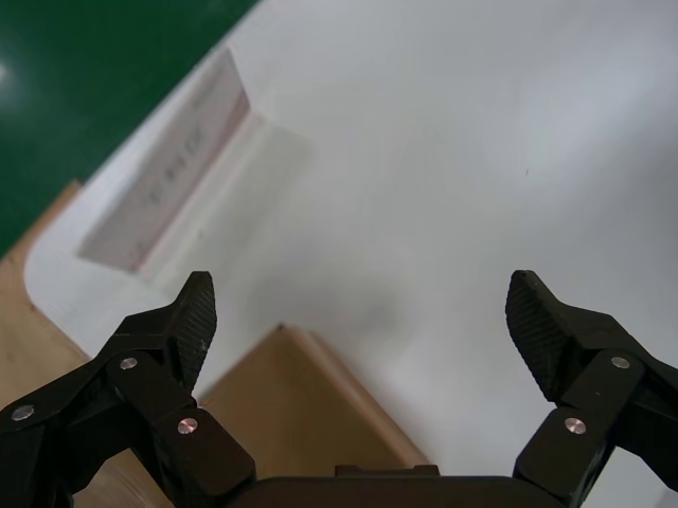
Prompt: Find the real distance, not the image one, between the spot at pixel [529, 160] and the spot at pixel [398, 342]. Round it.
Response: 9 in

Prompt: What distance is the spot at pixel [529, 160] from the camera at? Round it.
Response: 18 in

Prompt: How much distance separates the camera from the spot at pixel [571, 359]? Round it.
Response: 5 in

Prompt: How far away does the spot at pixel [183, 185] sit from the point where this was shot? Round it.
Response: 16 in

Prompt: In three-dimensional space, how far apart are the spot at pixel [580, 319] and the spot at pixel [55, 139]? Round it.
Response: 18 in

Prompt: Work out how far the spot at pixel [183, 185] is from the spot at pixel [499, 407]. Round it.
Response: 14 in

Prompt: So how far away from us is the spot at pixel [398, 342] in this picture? Round it.
Response: 17 in

Prompt: Which one is more in the foreground, the spot at pixel [55, 139] or the spot at pixel [580, 319]?
Response: the spot at pixel [580, 319]

